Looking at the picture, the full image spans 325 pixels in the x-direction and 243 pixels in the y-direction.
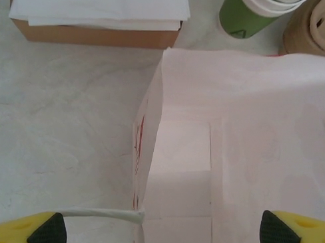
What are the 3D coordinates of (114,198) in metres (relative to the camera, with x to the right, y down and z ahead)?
(-0.065, 0.104, 0.350)

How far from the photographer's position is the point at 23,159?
1.113 feet

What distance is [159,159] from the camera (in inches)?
14.43

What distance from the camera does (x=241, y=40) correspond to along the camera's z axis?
1.346 ft

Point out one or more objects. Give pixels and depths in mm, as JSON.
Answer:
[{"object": "white handle", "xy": [101, 215], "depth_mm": 345}]

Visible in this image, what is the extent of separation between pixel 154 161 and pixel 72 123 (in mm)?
125

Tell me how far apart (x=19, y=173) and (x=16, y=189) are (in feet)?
0.071

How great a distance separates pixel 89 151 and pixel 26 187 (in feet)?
0.300

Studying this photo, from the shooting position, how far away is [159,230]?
1.160 feet

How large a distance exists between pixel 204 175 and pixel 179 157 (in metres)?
0.046

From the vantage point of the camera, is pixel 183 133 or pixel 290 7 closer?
pixel 290 7

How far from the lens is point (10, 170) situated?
335mm

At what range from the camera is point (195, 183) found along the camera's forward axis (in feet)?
1.213

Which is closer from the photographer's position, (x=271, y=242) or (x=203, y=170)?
(x=271, y=242)

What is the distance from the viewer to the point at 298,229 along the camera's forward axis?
0.073 metres

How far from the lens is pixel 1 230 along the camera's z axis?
7.3cm

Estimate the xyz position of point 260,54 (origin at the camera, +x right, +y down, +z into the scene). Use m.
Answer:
(0.153, -0.106, 0.412)

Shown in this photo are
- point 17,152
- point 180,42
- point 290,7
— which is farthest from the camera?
point 180,42
